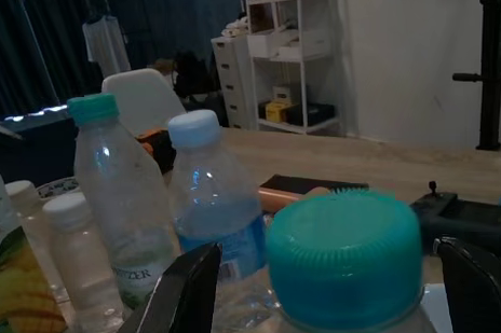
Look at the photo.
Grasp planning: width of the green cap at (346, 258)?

3.4 cm.

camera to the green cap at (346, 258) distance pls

8.7 cm.

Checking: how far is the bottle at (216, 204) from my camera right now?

25.6 cm.

